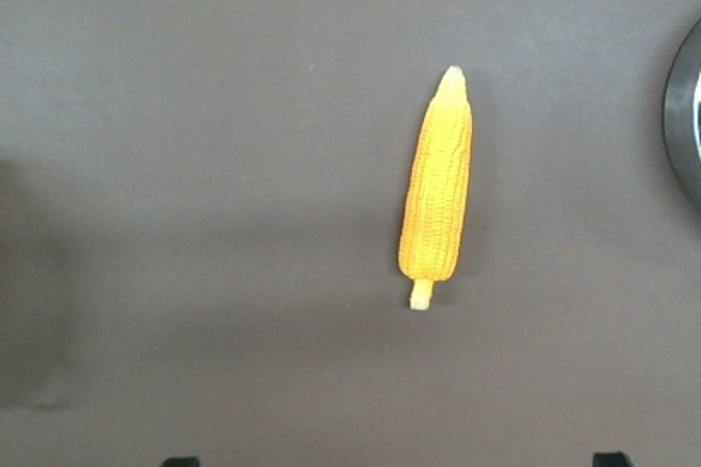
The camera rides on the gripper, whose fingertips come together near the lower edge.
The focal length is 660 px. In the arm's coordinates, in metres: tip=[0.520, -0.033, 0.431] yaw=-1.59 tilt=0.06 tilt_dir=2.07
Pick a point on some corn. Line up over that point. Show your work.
Corn: pixel (430, 230)
Where the gripper would land: (449, 227)
Gap right in the picture ≈ -0.017 m
Gap up in the picture ≈ -0.002 m
Picture right, in the arm's axes = (cos(yaw), sin(yaw)) = (cos(-1.59), sin(-1.59)) = (-0.019, -1.000)
Picture up, in the arm's axes = (-sin(yaw), cos(yaw)) = (1.000, -0.019)
Move = gap right × picture right + gap up × picture up = -0.017 × (-0.019, -1.000) + (-0.002) × (1.000, -0.019) = (-0.002, 0.017) m
Target = tip + move = (0.520, -0.033) + (-0.002, 0.017) = (0.518, -0.016) m
Length of the move = √((-0.002)² + 0.017²) = 0.017 m
Lined up before the move (within 0.02 m)? 0.017 < 0.02, so yes
